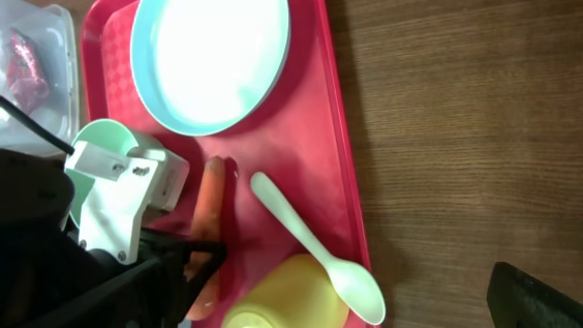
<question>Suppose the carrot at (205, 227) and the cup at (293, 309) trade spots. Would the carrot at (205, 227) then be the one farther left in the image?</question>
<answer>no</answer>
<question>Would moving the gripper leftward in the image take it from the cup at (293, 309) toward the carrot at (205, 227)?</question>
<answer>yes</answer>
